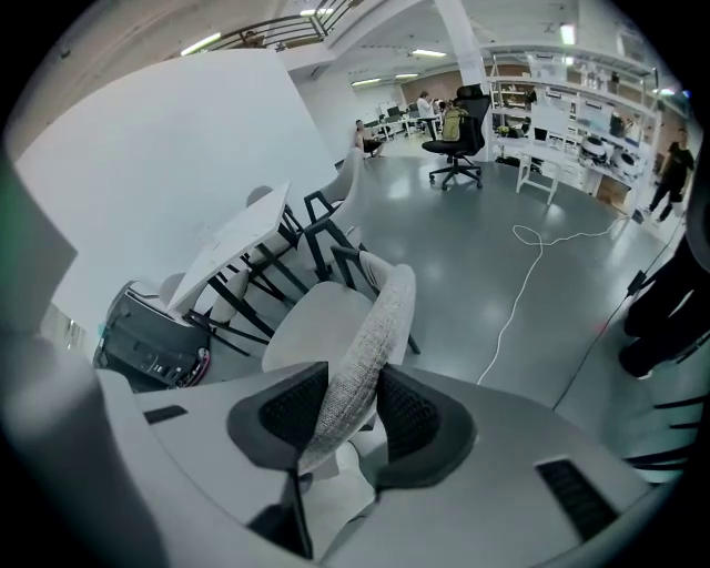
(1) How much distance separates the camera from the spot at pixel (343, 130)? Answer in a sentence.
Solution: In this image, the depth of the spot at pixel (343, 130) is roughly 359.2 cm.
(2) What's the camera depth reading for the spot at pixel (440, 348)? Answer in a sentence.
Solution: Measured from the camera, the spot at pixel (440, 348) is 76.0 cm away.
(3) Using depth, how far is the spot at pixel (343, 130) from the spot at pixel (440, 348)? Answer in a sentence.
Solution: The direct distance between the spot at pixel (343, 130) and the spot at pixel (440, 348) works out to 529.8 cm.
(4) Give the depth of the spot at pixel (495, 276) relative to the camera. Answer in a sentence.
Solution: Seen from the camera, the spot at pixel (495, 276) lies at a depth of 84.2 cm.
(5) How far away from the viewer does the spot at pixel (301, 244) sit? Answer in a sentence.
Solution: In camera coordinates, the spot at pixel (301, 244) has a depth of 97.7 cm.
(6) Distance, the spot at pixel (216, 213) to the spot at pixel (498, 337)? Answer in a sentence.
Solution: The 3D distance between the spot at pixel (216, 213) and the spot at pixel (498, 337) comes to 224.2 cm.
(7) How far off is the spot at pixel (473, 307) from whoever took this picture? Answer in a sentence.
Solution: The distance between the camera and the spot at pixel (473, 307) comes out to 80.5 cm.
